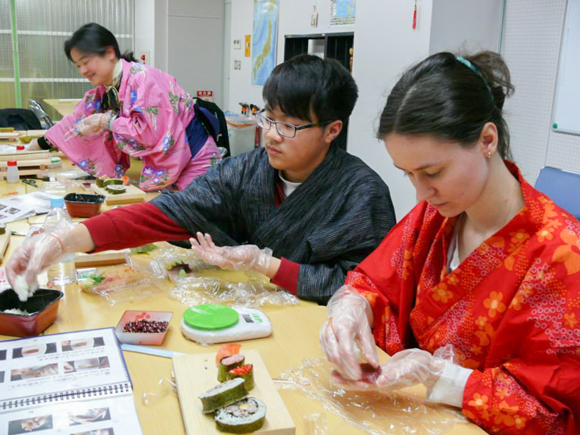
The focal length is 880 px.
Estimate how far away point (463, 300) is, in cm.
153.9
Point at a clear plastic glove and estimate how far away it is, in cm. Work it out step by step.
Pixel: (403, 371)
Endpoints: (335, 384), (452, 359)
Apparent size = √((452 − 335)² + (384 − 359)²) = 120 px
Actual size ≈ 19.9 cm
Distance from the camera = focal length × actual size / apparent size = 880 × 19.9 / 120 = 145.9 cm
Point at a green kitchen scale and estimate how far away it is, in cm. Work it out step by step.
Pixel: (224, 323)
Endpoints: (181, 323), (271, 324)
Apparent size = √((271 − 181)² + (324 − 323)²) = 90 px
Actual size ≈ 16.7 cm
Distance from the camera = focal length × actual size / apparent size = 880 × 16.7 / 90 = 163.3 cm
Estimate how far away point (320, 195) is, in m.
1.984
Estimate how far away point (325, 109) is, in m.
1.945
